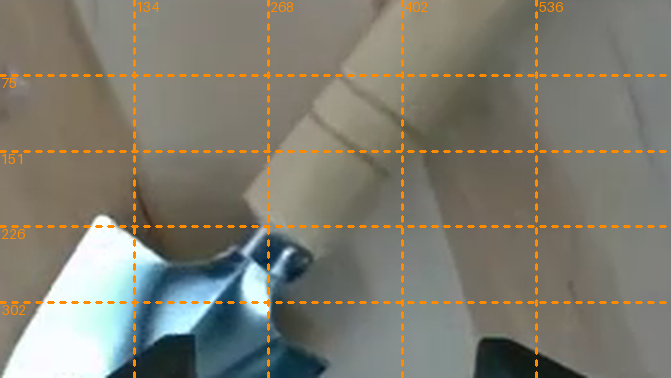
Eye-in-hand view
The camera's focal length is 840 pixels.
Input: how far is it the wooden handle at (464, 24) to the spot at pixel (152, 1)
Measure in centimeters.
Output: Approx. 4.7cm.
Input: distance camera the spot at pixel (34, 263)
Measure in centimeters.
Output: Approx. 13.6cm.
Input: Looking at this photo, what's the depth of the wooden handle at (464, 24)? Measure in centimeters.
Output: Approx. 12.4cm.
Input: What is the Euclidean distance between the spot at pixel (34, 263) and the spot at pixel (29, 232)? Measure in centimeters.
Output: Approx. 0.6cm.
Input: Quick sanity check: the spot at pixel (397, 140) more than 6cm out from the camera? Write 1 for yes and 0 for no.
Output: 1
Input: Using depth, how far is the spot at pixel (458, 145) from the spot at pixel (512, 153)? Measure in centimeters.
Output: Approx. 1.0cm.
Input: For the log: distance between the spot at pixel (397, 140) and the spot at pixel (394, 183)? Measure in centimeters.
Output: Approx. 1.7cm.
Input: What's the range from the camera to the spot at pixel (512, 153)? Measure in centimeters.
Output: Approx. 14.5cm.
